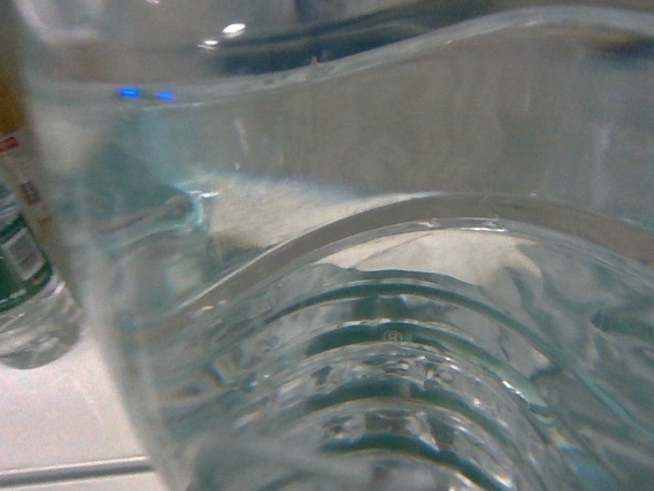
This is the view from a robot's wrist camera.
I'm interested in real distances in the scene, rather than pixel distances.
**Measure the straight-line distance from the point at (x=9, y=206) to the point at (x=107, y=450).**
161 millimetres

**What's the depth of the point at (x=0, y=196) in this frame?**
278 millimetres

**Tell me which of the point at (x=107, y=450) and the point at (x=66, y=312) is more distant from the lens.**
the point at (x=66, y=312)

**Can you tell if the point at (x=8, y=475) is closer to the camera than the point at (x=53, y=289)? Reply YES or NO.**
YES

**Please report the distance between the lens and the point at (x=39, y=248).**
330 millimetres

**What distance is there between the point at (x=66, y=312) and the point at (x=39, y=248)?**
57 millimetres

